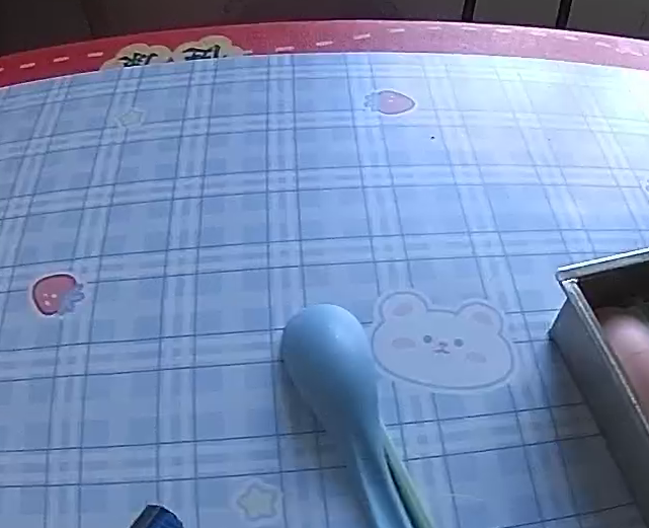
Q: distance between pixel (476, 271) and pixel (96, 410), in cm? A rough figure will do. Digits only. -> 19
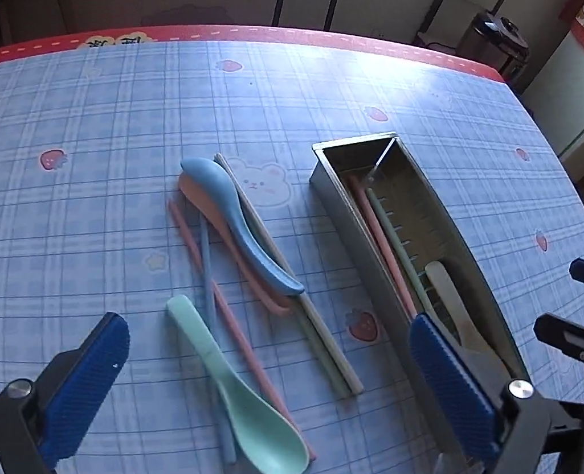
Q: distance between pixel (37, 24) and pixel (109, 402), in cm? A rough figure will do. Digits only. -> 115
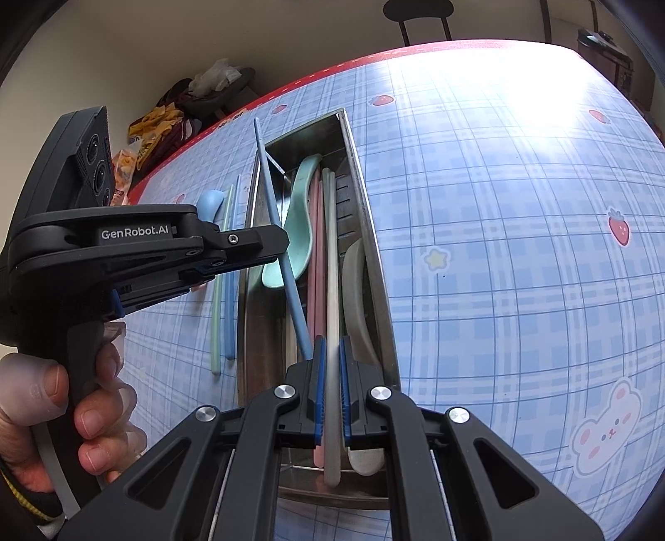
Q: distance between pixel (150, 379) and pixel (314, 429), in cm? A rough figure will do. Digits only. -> 31
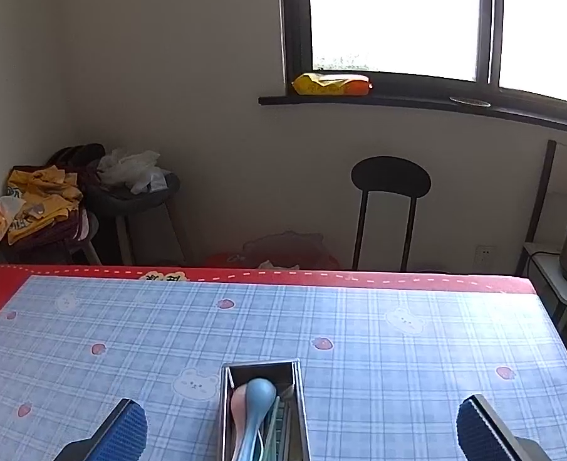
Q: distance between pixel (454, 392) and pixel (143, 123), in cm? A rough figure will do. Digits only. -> 132
